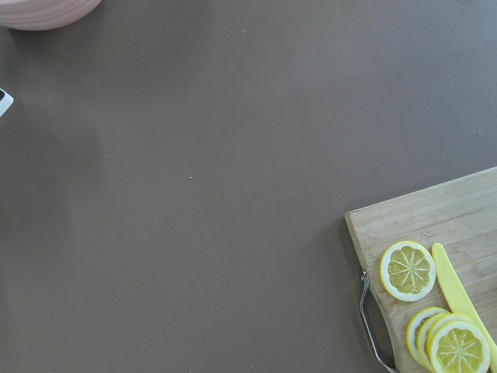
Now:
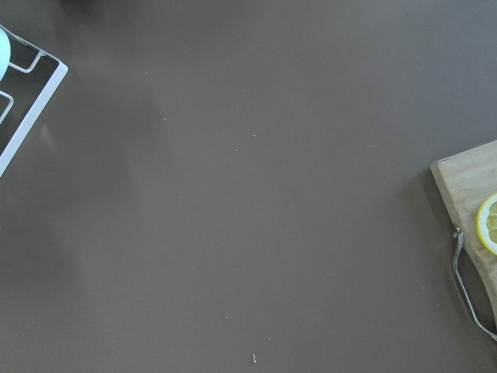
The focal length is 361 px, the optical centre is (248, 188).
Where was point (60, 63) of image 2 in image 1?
[6, 94]
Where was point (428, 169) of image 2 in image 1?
[342, 217]
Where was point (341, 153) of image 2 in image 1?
[268, 199]
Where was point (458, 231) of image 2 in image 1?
[364, 275]
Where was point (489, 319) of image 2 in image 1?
[389, 356]
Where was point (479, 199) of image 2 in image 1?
[383, 247]
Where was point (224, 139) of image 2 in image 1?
[162, 179]
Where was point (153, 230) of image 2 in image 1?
[85, 263]
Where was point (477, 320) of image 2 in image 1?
[377, 356]
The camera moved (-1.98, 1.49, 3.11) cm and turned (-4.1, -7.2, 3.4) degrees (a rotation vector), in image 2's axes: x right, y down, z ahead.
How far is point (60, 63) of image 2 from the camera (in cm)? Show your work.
In image 1: (6, 94)
Lens distortion: small
Without the rotation = (6, 94) rotated by (4.1, 7.2, -3.4) degrees = (58, 86)
Parallax in y = 86 − 63 = 23 px
Pixels from centre = 86 − 188 = -102 px
Depth = (focal length × move down − pixels from centre × move ahead) ÷ parallax = (361 × 1.49 − (-102) × 3.11) ÷ 23 = (537.89 − (-317.22)) ÷ 23 = 855.11 ÷ 23 = 37.2 cm
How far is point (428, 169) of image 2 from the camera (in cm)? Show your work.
In image 1: (342, 217)
Lens distortion: small
Without the rotation = (342, 217) rotated by (4.1, 7.2, -3.4) degrees = (393, 185)
Parallax in x = 393 − 428 = -35 px
Pixels from centre = 393 − 248 = 145 px
Depth = (focal length × move right − pixels from centre × move ahead) ÷ parallax = (361 × (-1.98) − 145 × 3.11) ÷ (-35) = (-714.78 − 450.95) ÷ (-35) = -1165.73 ÷ (-35) = 33.3 cm
